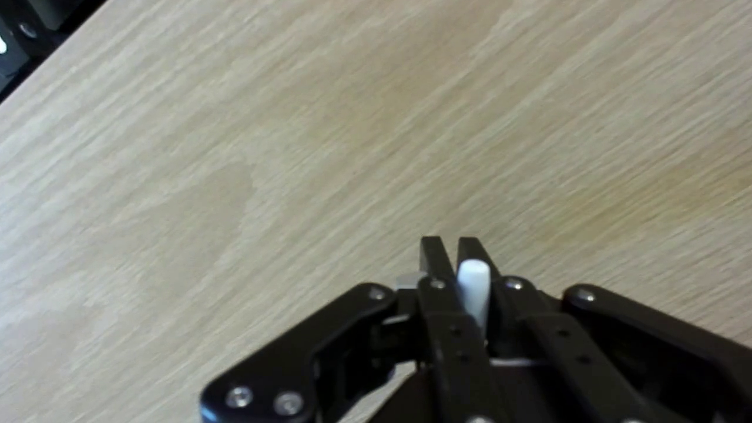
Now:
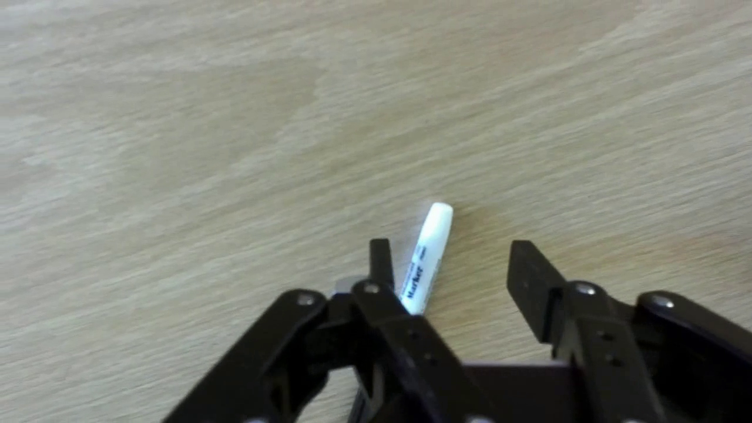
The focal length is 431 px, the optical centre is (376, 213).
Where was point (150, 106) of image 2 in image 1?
[145, 239]
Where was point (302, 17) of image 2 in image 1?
[222, 132]
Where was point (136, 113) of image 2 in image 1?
[138, 247]
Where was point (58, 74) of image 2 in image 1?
[83, 238]
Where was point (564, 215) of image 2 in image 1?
[532, 210]
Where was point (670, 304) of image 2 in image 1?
on the gripper
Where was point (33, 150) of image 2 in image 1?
[87, 295]
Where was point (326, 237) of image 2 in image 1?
[311, 298]
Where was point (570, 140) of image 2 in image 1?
[502, 138]
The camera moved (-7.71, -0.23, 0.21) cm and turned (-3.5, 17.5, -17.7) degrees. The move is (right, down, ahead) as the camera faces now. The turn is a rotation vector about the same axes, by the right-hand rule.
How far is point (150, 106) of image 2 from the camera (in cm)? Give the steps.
Match in image 1: (145, 239)
Lens distortion: small
Corrected for the turn = (145, 239) rotated by (3.5, -17.5, 17.7) degrees = (-56, 102)
Shift in x = -56 - 150 = -206 px
Pixels from centre = -56 - 376 = -432 px
Depth = (focal length × move right - pixels from centre × move ahead) / shift = (431 × (-7.71) - (-432) × 0.21) / (-206) = (-3323.01 - (-90.72)) / (-206) = -3232.29 / (-206) = 15.7 cm
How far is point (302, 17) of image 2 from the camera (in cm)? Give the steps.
Match in image 1: (222, 132)
Lens distortion: small
Corrected for the turn = (222, 132) rotated by (3.5, -17.5, 17.7) degrees = (93, 14)
Shift in x = 93 - 302 = -209 px
Pixels from centre = 93 - 376 = -283 px
Depth = (focal length × move right - pixels from centre × move ahead) / shift = (431 × (-7.71) - (-283) × 0.21) / (-209) = (-3323.01 - (-59.43)) / (-209) = -3263.58 / (-209) = 15.6 cm
